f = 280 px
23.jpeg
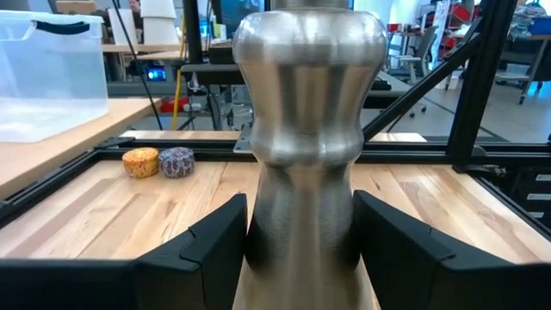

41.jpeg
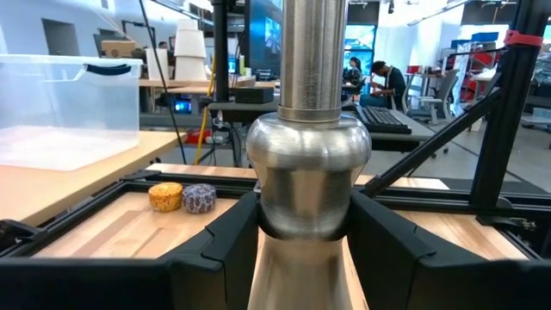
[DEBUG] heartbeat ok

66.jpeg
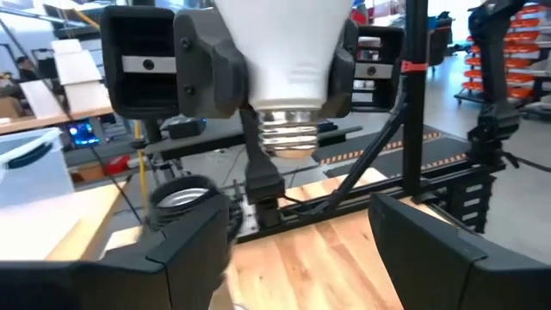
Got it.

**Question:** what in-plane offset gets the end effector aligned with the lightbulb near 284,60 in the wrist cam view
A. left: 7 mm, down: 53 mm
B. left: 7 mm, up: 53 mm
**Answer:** B.

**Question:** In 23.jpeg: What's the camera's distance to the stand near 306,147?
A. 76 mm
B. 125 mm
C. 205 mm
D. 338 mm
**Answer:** A.

